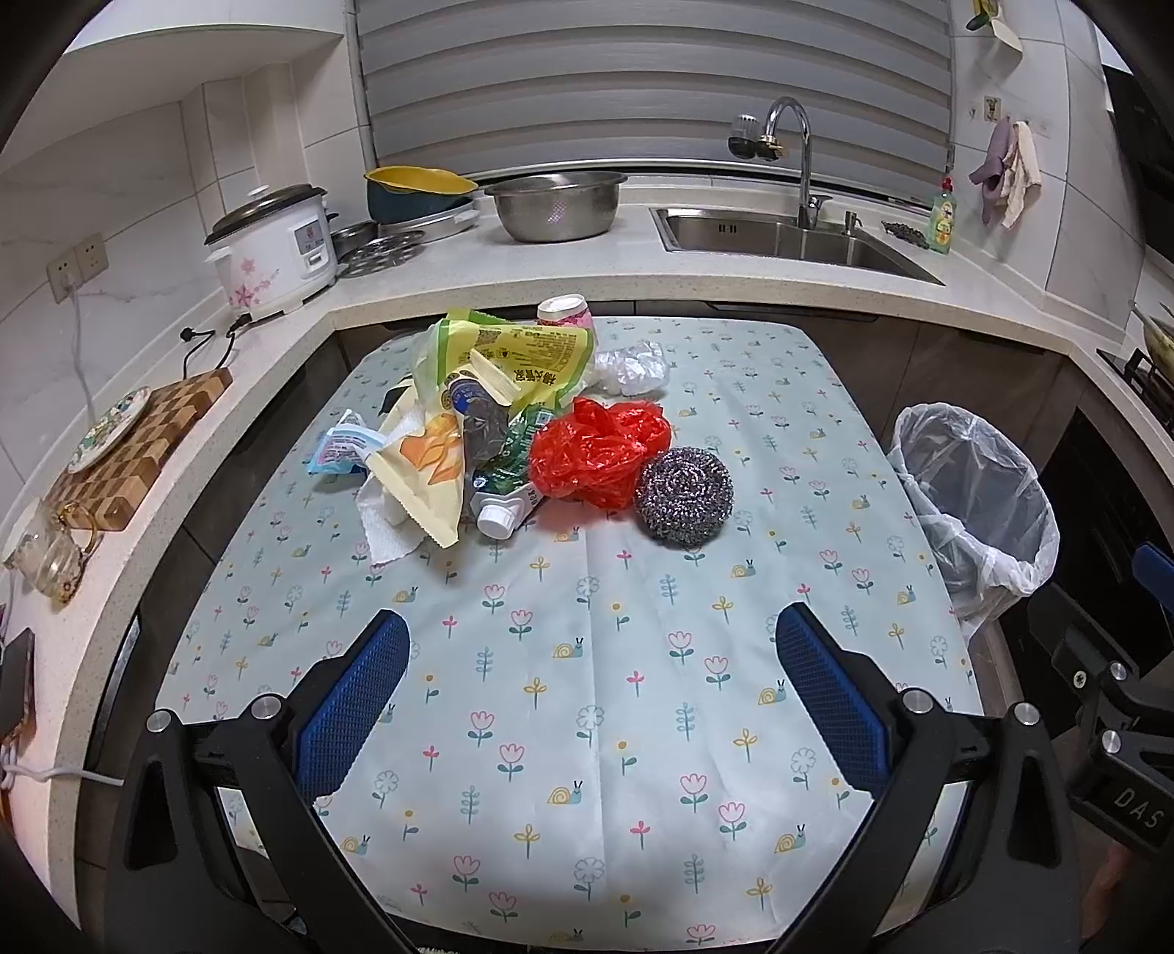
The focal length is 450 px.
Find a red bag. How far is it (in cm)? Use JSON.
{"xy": [593, 452], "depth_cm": 31.8}
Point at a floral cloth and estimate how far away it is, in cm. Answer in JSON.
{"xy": [593, 759], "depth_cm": 22.6}
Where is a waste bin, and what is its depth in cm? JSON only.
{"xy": [976, 494], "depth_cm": 43.5}
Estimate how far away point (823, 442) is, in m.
0.41
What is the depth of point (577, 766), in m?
0.22
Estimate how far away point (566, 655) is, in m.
0.28
